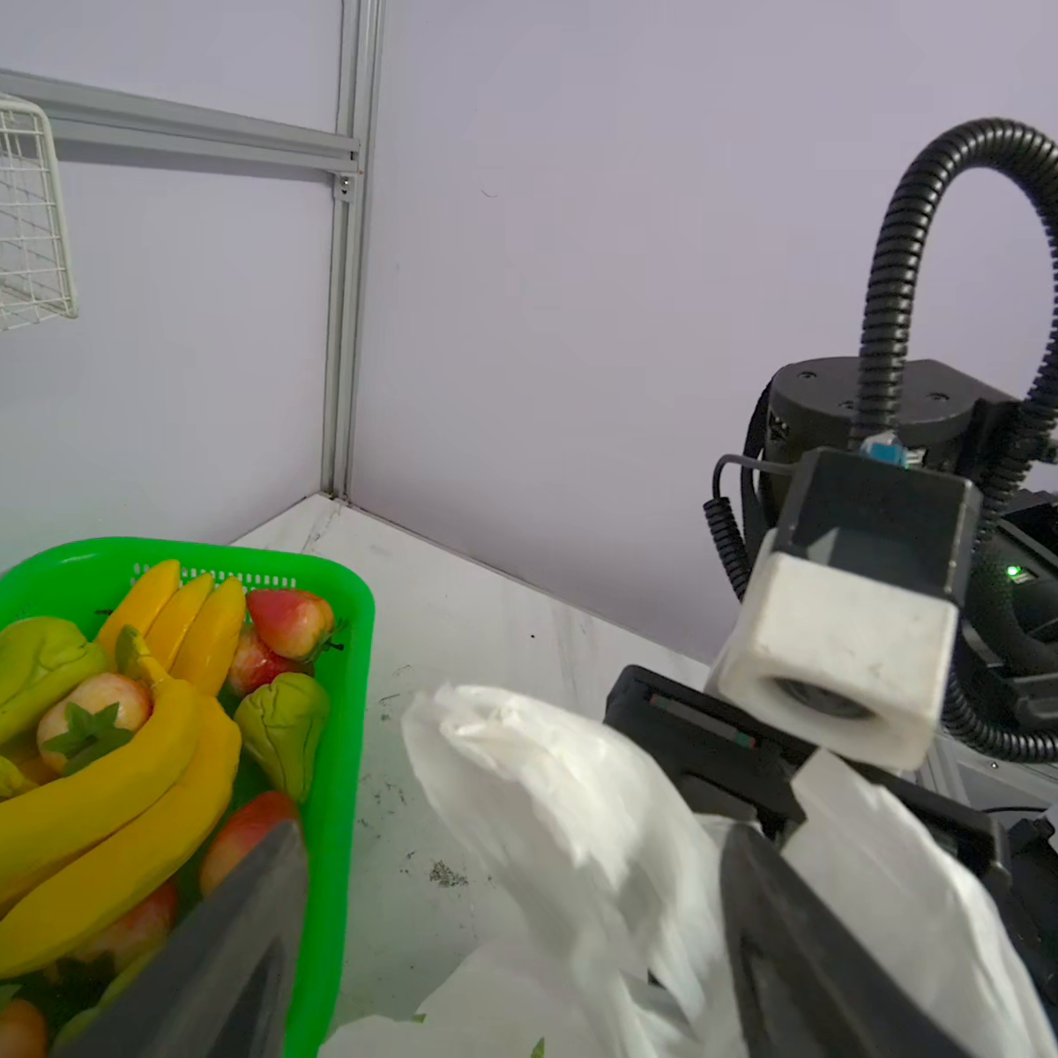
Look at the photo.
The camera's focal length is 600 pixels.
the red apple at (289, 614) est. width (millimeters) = 61
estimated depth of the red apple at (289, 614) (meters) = 0.480
